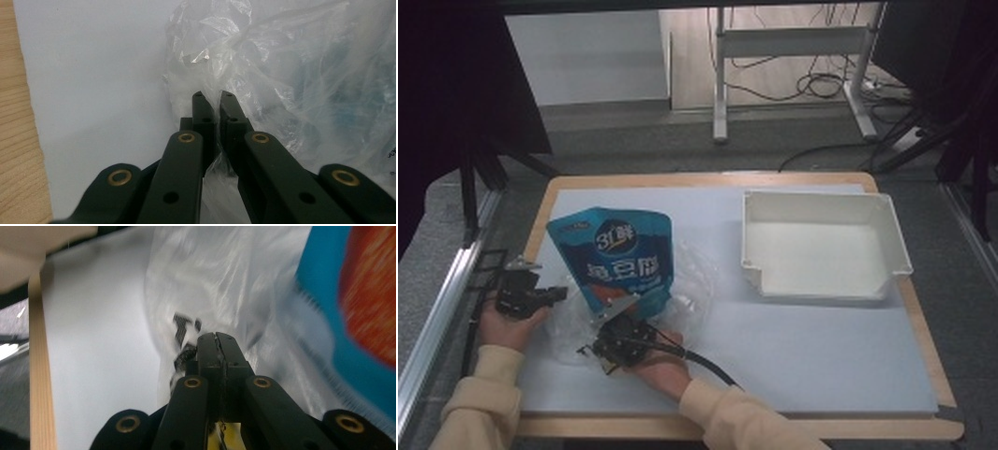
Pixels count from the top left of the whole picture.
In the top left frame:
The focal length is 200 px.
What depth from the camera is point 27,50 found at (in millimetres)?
129

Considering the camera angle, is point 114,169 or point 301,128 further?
point 301,128

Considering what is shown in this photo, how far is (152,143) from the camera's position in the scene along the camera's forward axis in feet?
0.410

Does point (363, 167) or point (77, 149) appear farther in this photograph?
point (363, 167)

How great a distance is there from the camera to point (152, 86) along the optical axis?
13.5 centimetres

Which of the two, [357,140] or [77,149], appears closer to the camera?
[77,149]

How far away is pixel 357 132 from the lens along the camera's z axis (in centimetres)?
14.9

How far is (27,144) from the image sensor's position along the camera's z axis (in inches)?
4.77

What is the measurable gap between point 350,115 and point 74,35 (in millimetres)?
210

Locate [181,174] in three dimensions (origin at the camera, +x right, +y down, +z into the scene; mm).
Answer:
(-5, 19, 60)

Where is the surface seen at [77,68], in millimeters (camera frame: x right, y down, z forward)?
(-77, -28, 129)

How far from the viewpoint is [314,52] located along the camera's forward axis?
164 millimetres

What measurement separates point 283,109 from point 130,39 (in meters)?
0.120

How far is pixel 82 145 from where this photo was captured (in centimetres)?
11.6

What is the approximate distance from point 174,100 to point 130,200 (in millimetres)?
78

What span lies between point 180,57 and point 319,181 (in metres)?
0.103

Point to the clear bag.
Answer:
(262, 70)

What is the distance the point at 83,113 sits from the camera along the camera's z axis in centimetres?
12.1
